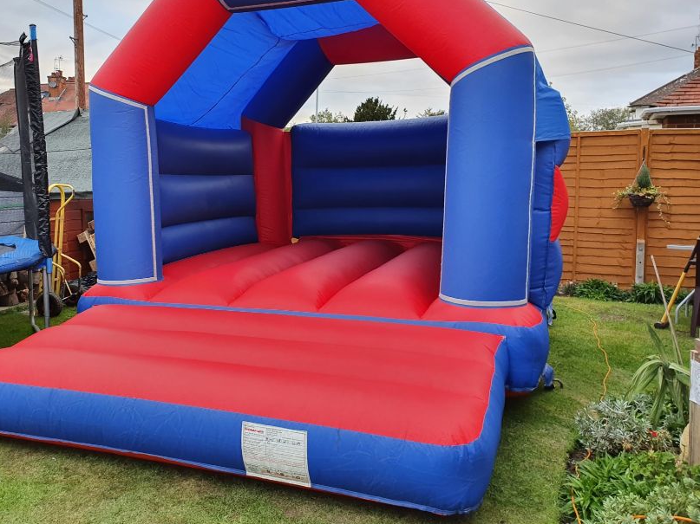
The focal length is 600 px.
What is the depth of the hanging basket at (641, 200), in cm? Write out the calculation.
Edge pixels: (628, 199), (654, 200)
Real size: about 20.8 cm
Size in the image = sqrt((654 - 628)^2 + (200 - 199)^2) = 26 px
Depth = focal length * real size / size in the image = 600 * 20.8 / 26 = 480.0 cm
